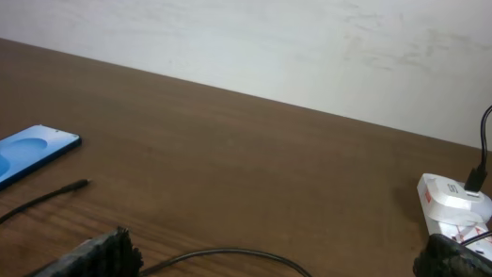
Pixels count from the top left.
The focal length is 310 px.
If the robot picked up the phone @ x=29, y=149, it would carry it to the white adapter @ x=457, y=209 by moving it to the right in the frame.
Considering only the image's vertical axis, the way the phone @ x=29, y=149 lies from the white adapter @ x=457, y=209 is up.
